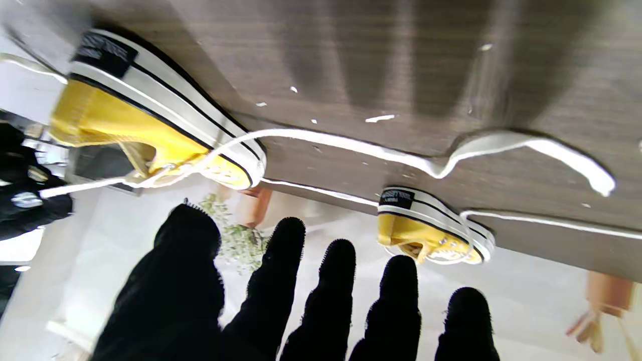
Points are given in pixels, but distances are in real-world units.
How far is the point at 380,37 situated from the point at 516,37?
0.043 metres

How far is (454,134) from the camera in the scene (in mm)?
158

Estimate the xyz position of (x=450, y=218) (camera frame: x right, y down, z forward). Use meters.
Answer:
(0.153, 0.026, 0.300)

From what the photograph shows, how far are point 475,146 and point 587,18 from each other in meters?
0.089

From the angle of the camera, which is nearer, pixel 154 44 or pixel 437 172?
pixel 154 44

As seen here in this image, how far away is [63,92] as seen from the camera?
5.69 inches

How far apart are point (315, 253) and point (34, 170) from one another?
45.7cm

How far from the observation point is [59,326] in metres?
0.731

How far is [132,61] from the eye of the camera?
14.9 cm

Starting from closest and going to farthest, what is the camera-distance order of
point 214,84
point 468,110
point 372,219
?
point 468,110, point 214,84, point 372,219

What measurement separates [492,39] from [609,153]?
0.100 m

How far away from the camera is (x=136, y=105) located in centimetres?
15.5

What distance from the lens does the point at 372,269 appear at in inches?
20.97

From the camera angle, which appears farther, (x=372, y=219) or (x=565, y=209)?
(x=372, y=219)

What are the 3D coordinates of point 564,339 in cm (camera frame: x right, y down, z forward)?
(37.5, 21.3, 39.7)

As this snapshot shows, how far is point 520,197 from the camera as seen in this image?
0.747 ft

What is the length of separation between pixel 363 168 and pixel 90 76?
222 mm

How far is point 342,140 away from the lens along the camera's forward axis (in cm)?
21.7

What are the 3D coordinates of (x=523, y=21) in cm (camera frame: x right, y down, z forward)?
(6.1, -5.0, 7.8)

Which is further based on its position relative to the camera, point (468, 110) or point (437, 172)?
point (437, 172)

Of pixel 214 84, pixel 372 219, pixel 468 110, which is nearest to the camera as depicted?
pixel 468 110

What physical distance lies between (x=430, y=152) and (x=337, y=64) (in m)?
0.105

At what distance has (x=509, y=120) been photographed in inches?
5.02
